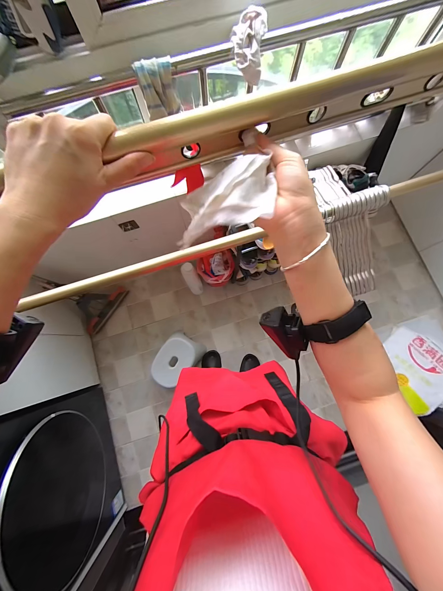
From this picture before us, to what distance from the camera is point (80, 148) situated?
0.604 feet

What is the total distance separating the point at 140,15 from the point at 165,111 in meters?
0.183

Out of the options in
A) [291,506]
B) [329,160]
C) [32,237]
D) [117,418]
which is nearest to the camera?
[32,237]

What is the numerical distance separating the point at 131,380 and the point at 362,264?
1363 mm

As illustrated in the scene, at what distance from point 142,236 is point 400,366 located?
1381mm

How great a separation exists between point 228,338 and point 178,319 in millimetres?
331

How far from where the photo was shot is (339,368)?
10.20 inches

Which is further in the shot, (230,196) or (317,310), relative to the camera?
(317,310)

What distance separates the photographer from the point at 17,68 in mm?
483

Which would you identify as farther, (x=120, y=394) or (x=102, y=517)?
(x=120, y=394)

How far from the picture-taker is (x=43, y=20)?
43.7 cm

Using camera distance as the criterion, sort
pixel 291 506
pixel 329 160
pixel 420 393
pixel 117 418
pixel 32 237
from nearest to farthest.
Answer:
pixel 32 237
pixel 291 506
pixel 329 160
pixel 420 393
pixel 117 418

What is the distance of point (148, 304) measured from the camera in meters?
1.464

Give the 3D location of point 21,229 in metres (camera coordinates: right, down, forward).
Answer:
(-0.151, -0.050, 0.175)

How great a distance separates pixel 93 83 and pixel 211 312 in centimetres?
109.0

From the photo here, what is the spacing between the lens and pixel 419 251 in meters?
1.437

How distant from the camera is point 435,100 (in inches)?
33.14

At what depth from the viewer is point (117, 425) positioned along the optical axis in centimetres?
137.9

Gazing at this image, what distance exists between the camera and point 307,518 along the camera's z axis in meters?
0.207

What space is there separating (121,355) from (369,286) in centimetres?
135.0

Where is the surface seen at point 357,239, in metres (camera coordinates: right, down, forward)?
(0.375, -0.154, 0.639)

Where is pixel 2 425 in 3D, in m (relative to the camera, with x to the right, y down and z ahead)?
(-0.706, 0.419, 0.748)

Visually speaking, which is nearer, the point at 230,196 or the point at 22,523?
the point at 230,196
